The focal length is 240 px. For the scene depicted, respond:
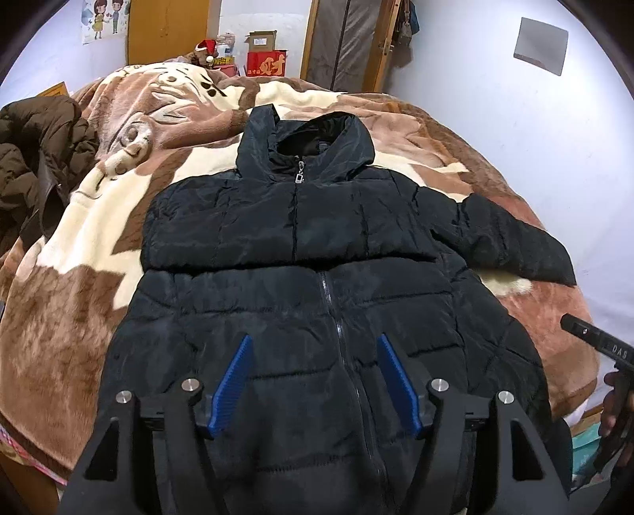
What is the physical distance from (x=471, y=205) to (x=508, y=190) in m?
0.303

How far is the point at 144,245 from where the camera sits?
26.0 cm

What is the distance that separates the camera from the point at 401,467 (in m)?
0.146

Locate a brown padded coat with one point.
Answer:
[35,158]

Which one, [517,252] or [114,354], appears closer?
[114,354]

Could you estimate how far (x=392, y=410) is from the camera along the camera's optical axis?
0.600 feet

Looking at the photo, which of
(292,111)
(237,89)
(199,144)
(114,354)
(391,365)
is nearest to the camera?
(391,365)

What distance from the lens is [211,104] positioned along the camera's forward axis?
571mm

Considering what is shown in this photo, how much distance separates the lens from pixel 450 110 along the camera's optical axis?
1349 millimetres

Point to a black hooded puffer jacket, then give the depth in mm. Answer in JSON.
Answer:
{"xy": [300, 300], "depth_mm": 260}

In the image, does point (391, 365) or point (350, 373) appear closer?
point (391, 365)

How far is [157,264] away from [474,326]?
15.34 inches

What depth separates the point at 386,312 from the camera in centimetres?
25.4

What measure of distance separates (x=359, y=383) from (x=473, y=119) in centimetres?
183.4

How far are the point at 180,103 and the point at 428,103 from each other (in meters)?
2.009

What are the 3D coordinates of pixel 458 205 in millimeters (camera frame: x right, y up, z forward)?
(290, 133, 411)

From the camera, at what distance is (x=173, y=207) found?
0.948 feet

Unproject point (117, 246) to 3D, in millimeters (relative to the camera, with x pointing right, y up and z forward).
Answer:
(-316, 42, 298)

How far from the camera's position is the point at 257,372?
19.6 centimetres

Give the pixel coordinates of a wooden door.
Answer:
(166, 28)
